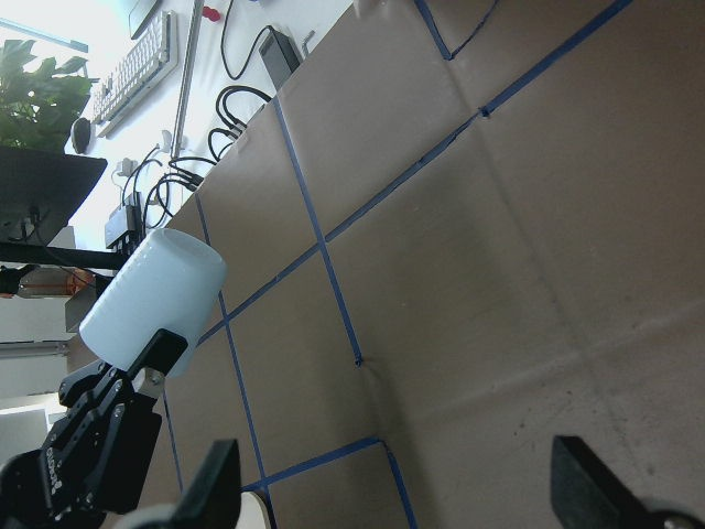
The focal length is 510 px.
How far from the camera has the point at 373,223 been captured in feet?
1.904

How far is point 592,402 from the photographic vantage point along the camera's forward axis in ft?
1.343

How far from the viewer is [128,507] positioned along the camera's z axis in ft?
1.043

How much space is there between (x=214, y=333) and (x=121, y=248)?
556 mm

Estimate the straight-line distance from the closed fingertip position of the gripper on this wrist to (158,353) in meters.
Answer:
0.247

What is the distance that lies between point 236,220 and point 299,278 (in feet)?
0.577

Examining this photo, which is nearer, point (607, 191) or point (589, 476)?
point (589, 476)

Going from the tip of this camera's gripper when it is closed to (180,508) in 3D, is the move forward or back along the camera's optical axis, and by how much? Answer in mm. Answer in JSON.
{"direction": "back", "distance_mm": 49}

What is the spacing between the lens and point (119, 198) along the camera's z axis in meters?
1.290

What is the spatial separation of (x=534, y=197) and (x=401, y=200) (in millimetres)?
150

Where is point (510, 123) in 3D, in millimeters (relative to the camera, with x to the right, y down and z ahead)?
(143, -129, 469)

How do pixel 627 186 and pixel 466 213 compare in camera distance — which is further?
pixel 466 213

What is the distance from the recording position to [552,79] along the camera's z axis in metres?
0.444

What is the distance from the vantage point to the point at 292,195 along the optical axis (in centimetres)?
68.7

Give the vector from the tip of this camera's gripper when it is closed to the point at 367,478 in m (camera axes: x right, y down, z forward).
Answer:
(0.002, 0.182, 0.413)

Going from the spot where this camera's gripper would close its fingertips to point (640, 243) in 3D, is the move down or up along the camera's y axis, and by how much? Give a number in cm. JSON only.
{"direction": "up", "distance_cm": 7.4}

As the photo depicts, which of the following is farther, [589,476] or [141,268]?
[141,268]

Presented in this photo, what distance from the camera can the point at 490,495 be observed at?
1.534 ft

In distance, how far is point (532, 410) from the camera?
44.3 centimetres

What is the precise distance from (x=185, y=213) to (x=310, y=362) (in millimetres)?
402

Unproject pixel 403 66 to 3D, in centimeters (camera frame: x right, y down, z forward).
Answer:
(5.3, -21.7, 56.1)

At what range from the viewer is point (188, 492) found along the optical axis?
0.117 m

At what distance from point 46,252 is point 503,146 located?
3.397ft

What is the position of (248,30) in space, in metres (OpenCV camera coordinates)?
(-0.190, -0.418, 0.912)

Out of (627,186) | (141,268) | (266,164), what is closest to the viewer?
(141,268)

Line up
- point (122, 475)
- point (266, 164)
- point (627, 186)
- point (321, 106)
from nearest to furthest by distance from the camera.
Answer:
point (122, 475) < point (627, 186) < point (321, 106) < point (266, 164)

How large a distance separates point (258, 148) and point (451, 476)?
19.95 inches
